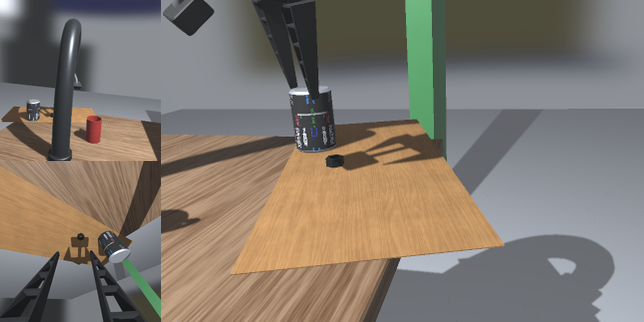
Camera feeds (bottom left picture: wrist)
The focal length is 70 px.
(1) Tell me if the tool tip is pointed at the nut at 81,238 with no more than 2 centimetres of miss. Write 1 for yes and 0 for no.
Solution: 0
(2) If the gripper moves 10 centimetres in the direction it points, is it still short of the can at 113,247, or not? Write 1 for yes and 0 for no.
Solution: 0
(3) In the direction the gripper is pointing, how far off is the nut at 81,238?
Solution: 0.132 metres
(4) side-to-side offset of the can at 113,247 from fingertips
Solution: right by 0.121 metres
